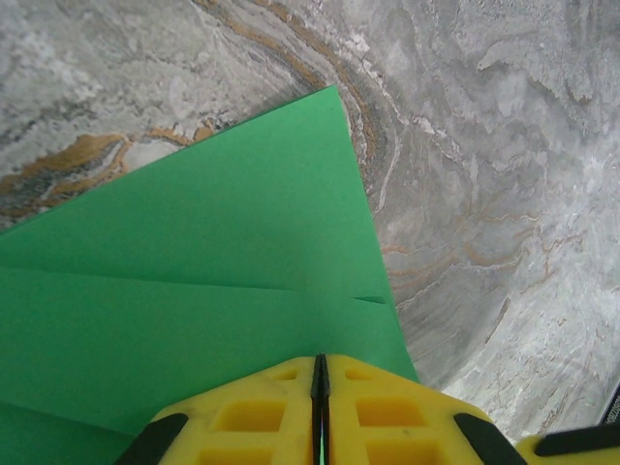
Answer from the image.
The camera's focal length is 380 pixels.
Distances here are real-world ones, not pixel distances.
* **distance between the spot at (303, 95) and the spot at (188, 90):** 26mm.
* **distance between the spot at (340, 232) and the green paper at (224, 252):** 30mm.
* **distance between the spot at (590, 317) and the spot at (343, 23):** 278mm.
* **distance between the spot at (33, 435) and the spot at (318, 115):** 75mm.
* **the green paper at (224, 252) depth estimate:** 73mm.
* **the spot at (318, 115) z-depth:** 81mm.
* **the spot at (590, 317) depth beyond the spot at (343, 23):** 177mm.
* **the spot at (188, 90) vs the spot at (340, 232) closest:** The spot at (188, 90).
